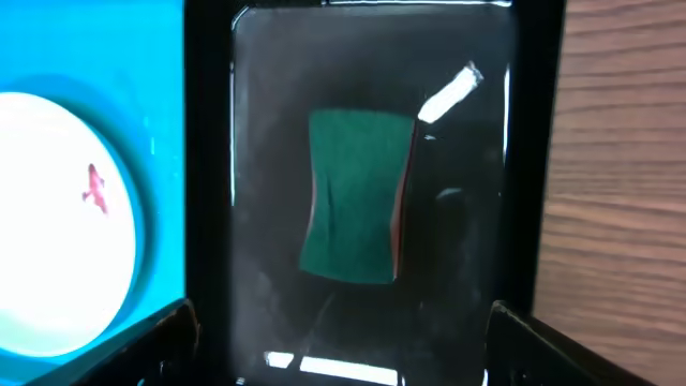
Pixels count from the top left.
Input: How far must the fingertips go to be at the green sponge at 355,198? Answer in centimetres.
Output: 9.9
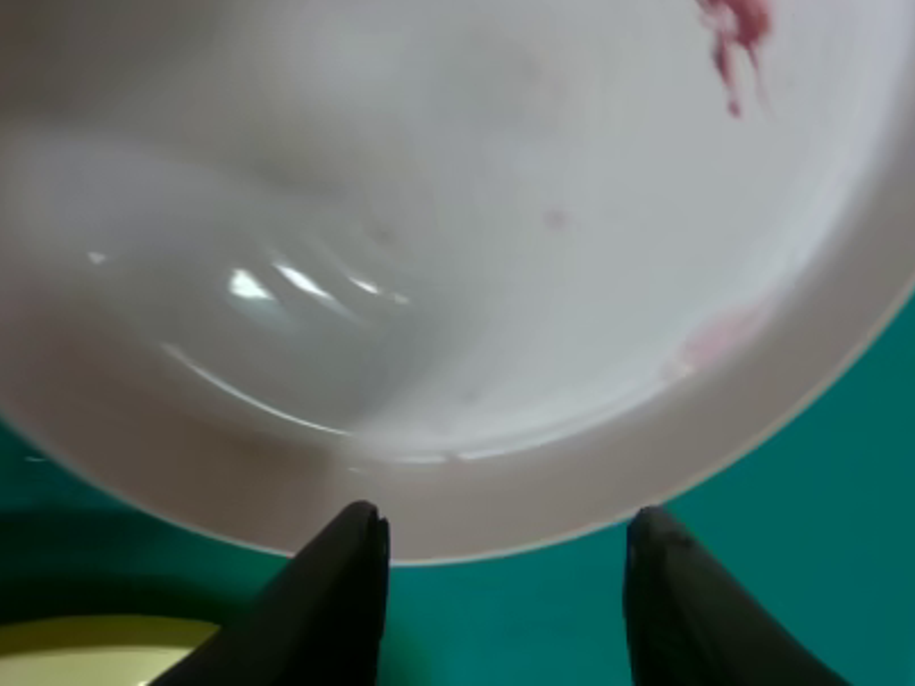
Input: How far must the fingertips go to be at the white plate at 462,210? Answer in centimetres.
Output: 6.5
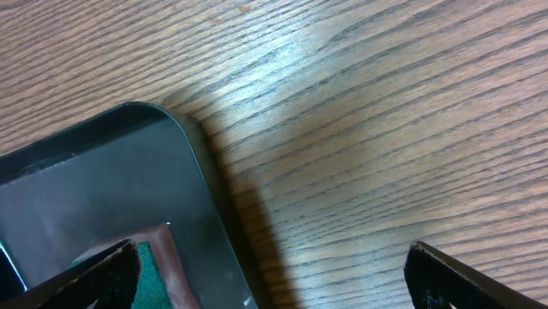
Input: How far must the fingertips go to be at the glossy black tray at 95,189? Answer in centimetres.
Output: 14.6
